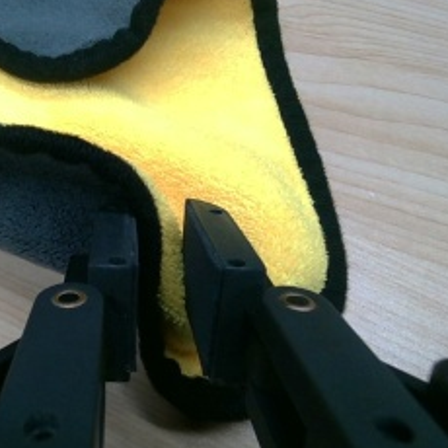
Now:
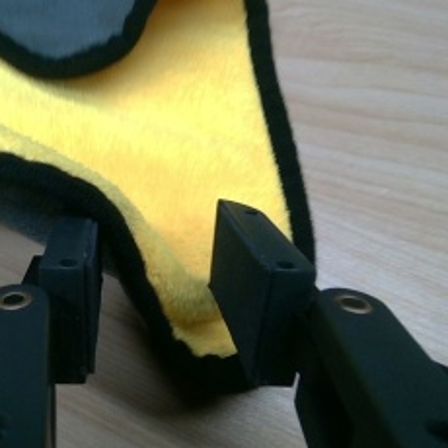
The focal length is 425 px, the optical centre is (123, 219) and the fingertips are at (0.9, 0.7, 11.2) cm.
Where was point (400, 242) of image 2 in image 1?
[385, 250]
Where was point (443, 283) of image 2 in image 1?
[428, 294]
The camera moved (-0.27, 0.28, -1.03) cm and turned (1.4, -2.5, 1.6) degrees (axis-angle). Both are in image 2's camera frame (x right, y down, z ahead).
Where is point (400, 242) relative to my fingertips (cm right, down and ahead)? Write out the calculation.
In image 1: (385, 250)
Lens distortion: small
Corrected for the turn = (385, 250) rotated by (-1.4, 2.5, -1.6) degrees = (413, 254)
Parallax in x = 413 - 400 = 13 px
Pixels from centre = 413 - 123 = 290 px
Depth = (focal length × move right - pixels from centre × move ahead) / parallax = (425 × (-0.27) - 290 × (-1.03)) / 13 = (-114.75 - (-298.7)) / 13 = 183.95 / 13 = 14.1 cm
Right of the camera = (x - centre x) × depth / focal length = (400 - 123) × 14.1 / 425 = 9.2 cm
Down from the camera = (y - centre y) × depth / focal length = (242 - 219) × 14.1 / 425 = 0.8 cm
From the fingertips = (right, down, depth) - fingertips = (9.2, 0.8, 14.1) - (0.9, 0.7, 11.2) = (8.3, 0.1, 2.9) cm
Between the fingers? no
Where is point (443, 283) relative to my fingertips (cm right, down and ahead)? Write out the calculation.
In image 1: (428, 294)
Lens distortion: small
Corrected for the turn = (428, 294) rotated by (-1.4, 2.5, -1.6) degrees = (461, 298)
Parallax in x = 461 - 443 = 18 px
Pixels from centre = 461 - 123 = 338 px
Depth = (focal length × move right - pixels from centre × move ahead) / parallax = (425 × (-0.27) - 338 × (-1.03)) / 18 = (-114.75 - (-348.14)) / 18 = 233.39 / 18 = 13.0 cm
Right of the camera = (x - centre x) × depth / focal length = (443 - 123) × 13.0 / 425 = 9.8 cm
Down from the camera = (y - centre y) × depth / focal length = (283 - 219) × 13.0 / 425 = 2.0 cm
From the fingertips = (right, down, depth) - fingertips = (9.8, 2.0, 13.0) - (0.9, 0.7, 11.2) = (8.9, 1.3, 1.8) cm
Between the fingers? no
